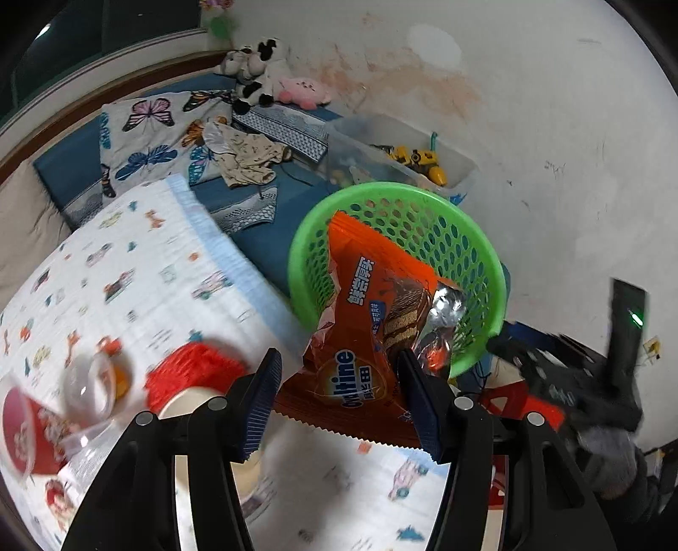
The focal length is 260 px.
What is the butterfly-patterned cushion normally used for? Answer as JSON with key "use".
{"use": "resting or leaning on"}
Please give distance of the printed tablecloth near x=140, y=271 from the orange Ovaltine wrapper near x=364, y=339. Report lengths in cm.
30.7 cm
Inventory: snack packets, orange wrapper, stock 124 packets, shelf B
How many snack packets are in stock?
124 packets
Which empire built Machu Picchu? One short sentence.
The Inca Empire built Machu Picchu.
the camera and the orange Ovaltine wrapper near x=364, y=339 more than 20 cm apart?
no
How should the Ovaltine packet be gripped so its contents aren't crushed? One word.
Gently
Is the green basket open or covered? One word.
Open
